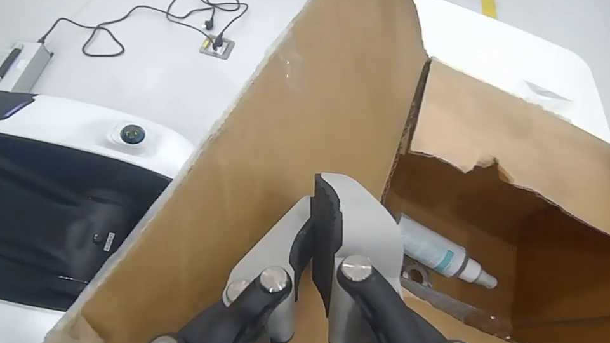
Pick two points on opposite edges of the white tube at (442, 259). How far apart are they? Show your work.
Physical size ~ 3.8 cm
Edges: (436, 272), (453, 242)
Size in pixels = sqrt((453 - 436)**2 + (272 - 242)**2) = 34 px
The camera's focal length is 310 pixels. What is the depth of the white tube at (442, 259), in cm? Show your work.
Distance from the camera = focal length * physical size / size in pixels = 310 * 3.8 / 34 = 34.6 cm
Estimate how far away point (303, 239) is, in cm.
10.7
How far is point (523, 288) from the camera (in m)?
0.349
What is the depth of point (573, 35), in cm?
186.8
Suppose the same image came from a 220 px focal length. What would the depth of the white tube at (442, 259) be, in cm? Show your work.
Distance from the camera = focal length * physical size / size in pixels = 220 * 3.8 / 34 = 24.6 cm
